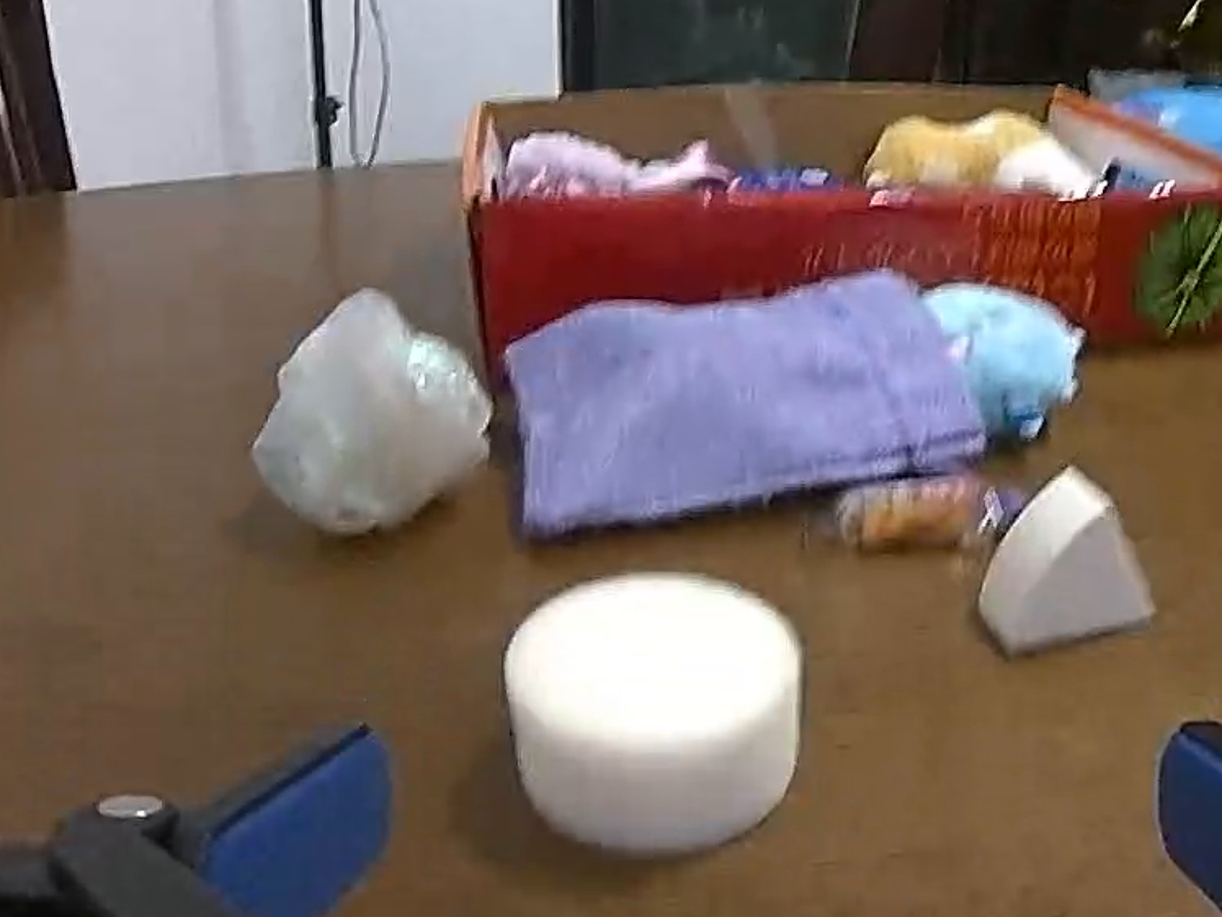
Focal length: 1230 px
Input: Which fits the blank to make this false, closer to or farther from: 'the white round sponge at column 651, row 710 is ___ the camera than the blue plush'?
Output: Farther from.
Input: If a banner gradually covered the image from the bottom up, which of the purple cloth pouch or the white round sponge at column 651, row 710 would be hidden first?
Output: The white round sponge.
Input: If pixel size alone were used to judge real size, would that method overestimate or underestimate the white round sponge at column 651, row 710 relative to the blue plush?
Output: Overestimate.
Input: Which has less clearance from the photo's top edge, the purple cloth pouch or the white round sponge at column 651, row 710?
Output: The purple cloth pouch.
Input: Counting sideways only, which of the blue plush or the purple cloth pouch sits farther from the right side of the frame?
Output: The purple cloth pouch.
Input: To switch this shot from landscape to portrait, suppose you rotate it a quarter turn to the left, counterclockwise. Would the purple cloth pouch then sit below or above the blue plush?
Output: Below.
